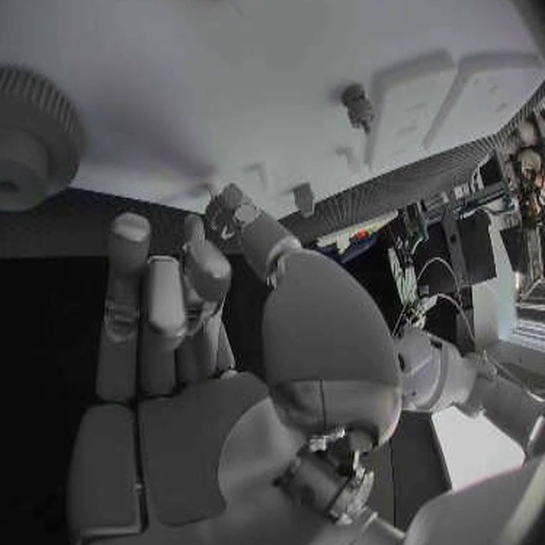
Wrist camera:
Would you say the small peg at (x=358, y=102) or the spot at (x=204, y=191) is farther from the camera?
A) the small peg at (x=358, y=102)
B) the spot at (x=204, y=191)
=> B)
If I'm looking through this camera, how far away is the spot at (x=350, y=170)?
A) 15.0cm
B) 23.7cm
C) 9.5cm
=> A)
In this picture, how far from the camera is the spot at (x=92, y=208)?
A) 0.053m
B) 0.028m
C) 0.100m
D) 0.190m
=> C)
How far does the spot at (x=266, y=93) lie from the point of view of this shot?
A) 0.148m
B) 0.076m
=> B)
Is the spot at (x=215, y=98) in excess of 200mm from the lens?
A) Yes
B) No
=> B)
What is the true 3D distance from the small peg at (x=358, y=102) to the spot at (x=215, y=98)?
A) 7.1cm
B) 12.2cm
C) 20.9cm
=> A)
